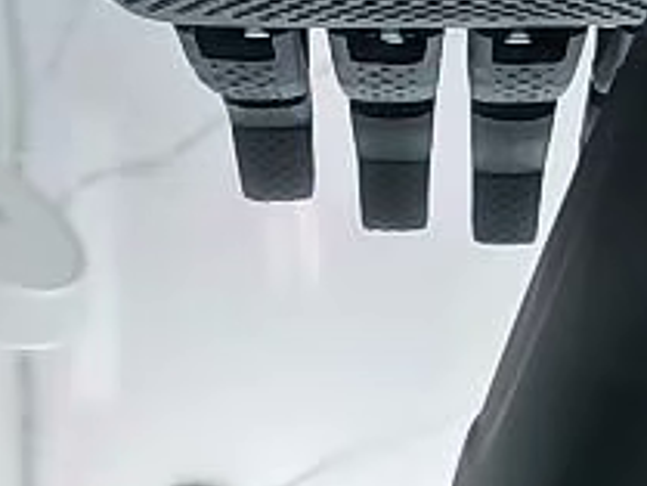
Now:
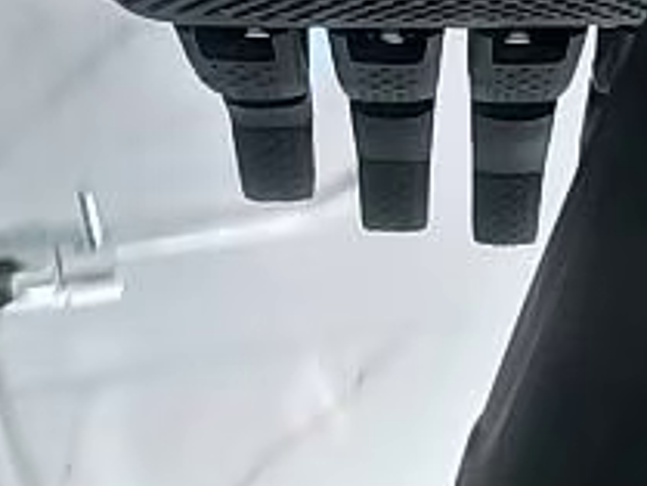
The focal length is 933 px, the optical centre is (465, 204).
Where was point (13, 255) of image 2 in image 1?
out of view
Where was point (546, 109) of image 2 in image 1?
on the gripper
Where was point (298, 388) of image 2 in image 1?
hidden
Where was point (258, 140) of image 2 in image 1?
on the gripper
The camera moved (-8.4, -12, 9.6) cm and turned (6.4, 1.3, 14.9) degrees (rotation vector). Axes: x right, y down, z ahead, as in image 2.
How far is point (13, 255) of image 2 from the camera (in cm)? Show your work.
In image 1: out of view, so can't triangulate
Depth ~ 51.8 cm
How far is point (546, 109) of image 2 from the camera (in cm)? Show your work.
In image 1: it moves with the camera, so can't triangulate
Depth ~ 16.5 cm
